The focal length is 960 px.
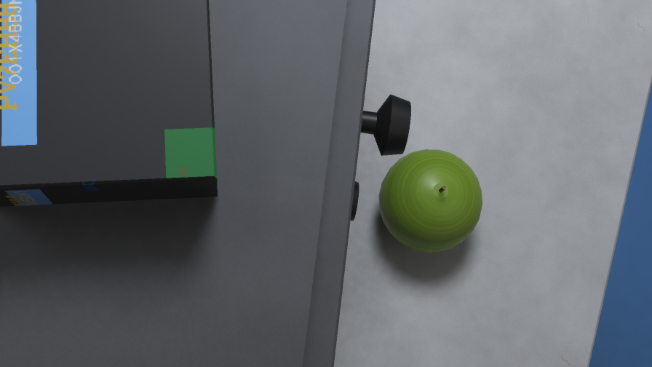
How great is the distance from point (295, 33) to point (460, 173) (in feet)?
1.037

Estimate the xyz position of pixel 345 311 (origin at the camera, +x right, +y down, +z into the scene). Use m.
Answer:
(0.013, 0.089, 0.672)

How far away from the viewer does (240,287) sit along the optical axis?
321 millimetres

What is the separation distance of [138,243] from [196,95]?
0.181 ft

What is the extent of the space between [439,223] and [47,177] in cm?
37.4

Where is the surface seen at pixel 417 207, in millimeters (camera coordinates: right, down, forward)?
(60, 16, 630)

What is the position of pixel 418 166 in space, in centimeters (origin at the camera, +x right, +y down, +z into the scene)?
(6.1, -1.1, 63.8)

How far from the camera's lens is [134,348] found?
0.313 metres

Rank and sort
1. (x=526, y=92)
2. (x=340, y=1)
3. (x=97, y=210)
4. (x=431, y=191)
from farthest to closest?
(x=526, y=92)
(x=431, y=191)
(x=340, y=1)
(x=97, y=210)

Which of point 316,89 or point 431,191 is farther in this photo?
point 431,191

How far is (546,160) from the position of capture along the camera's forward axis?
2.334 feet

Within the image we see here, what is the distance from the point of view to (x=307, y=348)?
0.333m

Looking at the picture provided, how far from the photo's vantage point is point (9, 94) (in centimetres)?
29.8

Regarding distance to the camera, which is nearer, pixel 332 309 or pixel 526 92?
pixel 332 309

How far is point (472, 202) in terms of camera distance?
0.638m

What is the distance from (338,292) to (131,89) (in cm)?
10.1

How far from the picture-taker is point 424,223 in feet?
2.070

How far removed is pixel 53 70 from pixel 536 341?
18.52 inches

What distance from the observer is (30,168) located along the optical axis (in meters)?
0.293

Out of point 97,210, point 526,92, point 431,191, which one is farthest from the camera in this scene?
point 526,92

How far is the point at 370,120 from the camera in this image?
0.428m

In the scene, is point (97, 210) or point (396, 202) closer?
point (97, 210)

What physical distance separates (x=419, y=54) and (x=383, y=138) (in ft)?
1.010
